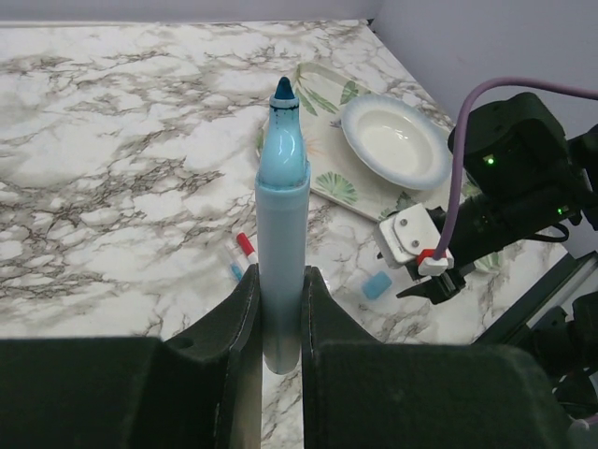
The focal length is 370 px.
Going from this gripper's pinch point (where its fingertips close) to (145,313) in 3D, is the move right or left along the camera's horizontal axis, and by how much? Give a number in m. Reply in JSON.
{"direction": "left", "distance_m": 0.159}

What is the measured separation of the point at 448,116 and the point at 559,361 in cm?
53.1

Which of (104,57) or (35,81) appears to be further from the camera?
(104,57)

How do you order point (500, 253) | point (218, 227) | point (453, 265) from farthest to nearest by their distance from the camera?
point (500, 253)
point (218, 227)
point (453, 265)

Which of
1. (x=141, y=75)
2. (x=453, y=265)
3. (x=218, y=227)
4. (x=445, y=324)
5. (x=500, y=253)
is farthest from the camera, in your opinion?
(x=500, y=253)

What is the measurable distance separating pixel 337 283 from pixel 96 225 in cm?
30.0

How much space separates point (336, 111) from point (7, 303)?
54.8 cm

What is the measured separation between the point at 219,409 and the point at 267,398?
0.358 meters

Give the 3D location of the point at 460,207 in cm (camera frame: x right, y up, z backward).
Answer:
(15.6, 2.1, -35.9)

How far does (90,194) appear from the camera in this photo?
0.430 meters

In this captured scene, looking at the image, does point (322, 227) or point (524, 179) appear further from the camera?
point (322, 227)

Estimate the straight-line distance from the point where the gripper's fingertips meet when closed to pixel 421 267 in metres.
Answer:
0.175

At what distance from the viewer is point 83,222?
0.410 meters

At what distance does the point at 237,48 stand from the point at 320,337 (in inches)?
27.65

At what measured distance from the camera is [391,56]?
0.858m

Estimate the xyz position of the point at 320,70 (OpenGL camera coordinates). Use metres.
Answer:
(0.036, 0.307, -0.706)

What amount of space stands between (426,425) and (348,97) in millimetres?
725

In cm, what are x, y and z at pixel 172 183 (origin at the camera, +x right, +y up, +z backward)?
(-16.8, 5.9, -47.6)

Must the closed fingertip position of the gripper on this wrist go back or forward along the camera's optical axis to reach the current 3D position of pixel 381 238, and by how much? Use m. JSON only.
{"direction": "forward", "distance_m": 0.157}

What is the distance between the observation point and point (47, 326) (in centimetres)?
34.8

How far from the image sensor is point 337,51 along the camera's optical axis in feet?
2.572

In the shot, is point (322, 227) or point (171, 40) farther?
point (171, 40)

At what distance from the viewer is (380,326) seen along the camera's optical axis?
1.561ft

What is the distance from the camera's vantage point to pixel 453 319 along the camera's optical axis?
20.65 inches

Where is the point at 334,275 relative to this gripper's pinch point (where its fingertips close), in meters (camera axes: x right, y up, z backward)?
(0.051, -0.043, -0.343)

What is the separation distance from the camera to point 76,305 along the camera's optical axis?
36.6 centimetres

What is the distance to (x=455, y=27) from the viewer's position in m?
0.792
